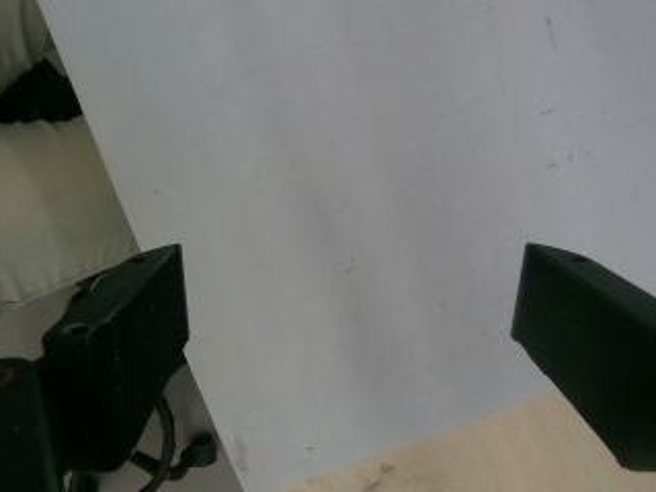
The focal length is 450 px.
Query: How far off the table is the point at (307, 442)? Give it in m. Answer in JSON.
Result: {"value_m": 0.000}
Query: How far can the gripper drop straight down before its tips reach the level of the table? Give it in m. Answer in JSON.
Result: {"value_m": 0.119}
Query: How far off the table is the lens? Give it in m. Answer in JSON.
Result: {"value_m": 0.230}
